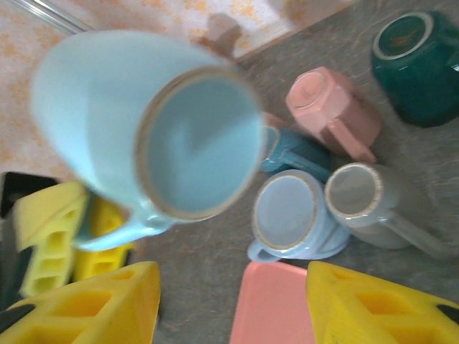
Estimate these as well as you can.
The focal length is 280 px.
Q1. Suppose the light blue mug at pixel [150, 116] gets flicked horizontally so it crosses the whole picture before leaving. Does it go left or right?
A1. right

Q2. If the arm on the image's right takes whichever of the two is further right, which does it take, the green mug at pixel [414, 55] or the light blue mug at pixel [150, 116]?
A2. the green mug

Q3. If a left-to-right scan line sweeps across the photo, does it pass the gripper before or after the green mug at pixel [414, 55]?
A3. before

Q4. If a point cloud filter discards everything beyond a cutoff distance, which of the green mug at pixel [414, 55] or the light blue mug at pixel [150, 116] could survive while the other is cut?
A4. the light blue mug

Q5. Rebuilding this photo as paper cutout layers, should the green mug at pixel [414, 55] be placed behind the light blue mug at pixel [150, 116]?
A5. yes

